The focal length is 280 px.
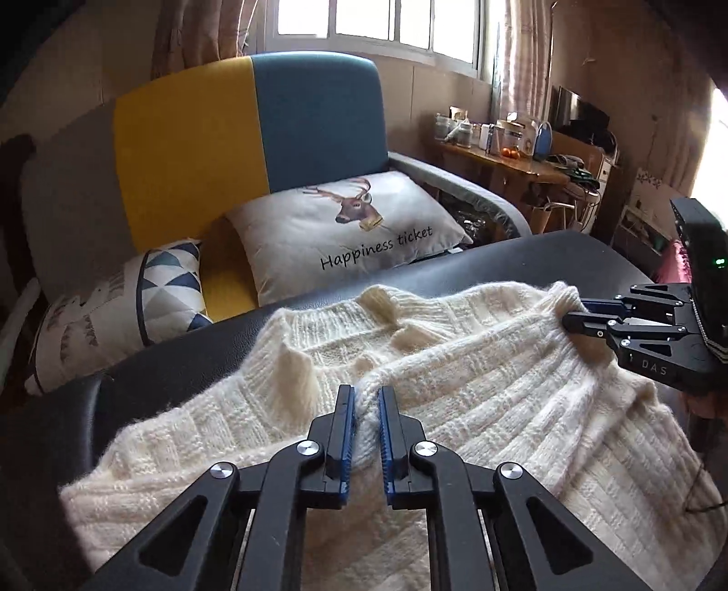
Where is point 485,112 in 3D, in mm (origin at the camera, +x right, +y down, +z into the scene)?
(652, -1096, 1081)

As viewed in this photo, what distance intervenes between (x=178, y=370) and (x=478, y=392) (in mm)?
230

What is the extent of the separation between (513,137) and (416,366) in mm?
1271

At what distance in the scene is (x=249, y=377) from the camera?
0.561 feet

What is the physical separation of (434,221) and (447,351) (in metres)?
0.539

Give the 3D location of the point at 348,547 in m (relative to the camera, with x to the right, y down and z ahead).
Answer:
(-0.007, 0.108, 0.100)

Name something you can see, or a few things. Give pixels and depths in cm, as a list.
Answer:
- triangle-patterned cushion (169,286): 42.3 cm
- deer cushion (346,232): 55.1 cm
- cream ribbed knit sweater (478,386): 16.3 cm
- black padded table (182,359): 20.5 cm
- cluttered wooden side table (503,162): 80.4 cm

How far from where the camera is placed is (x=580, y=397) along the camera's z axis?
15.4cm

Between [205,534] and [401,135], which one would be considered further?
[401,135]

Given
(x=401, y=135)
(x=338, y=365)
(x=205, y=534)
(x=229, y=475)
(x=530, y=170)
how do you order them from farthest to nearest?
1. (x=401, y=135)
2. (x=530, y=170)
3. (x=338, y=365)
4. (x=229, y=475)
5. (x=205, y=534)

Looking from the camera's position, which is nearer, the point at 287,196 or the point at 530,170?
the point at 287,196

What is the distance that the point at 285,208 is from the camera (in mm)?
551

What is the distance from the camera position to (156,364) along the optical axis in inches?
7.81

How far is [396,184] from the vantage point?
661 millimetres

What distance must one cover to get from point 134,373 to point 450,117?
1365 mm

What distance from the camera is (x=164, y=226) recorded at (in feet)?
1.757

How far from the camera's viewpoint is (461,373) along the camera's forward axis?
16.6 cm

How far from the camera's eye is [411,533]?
101 mm
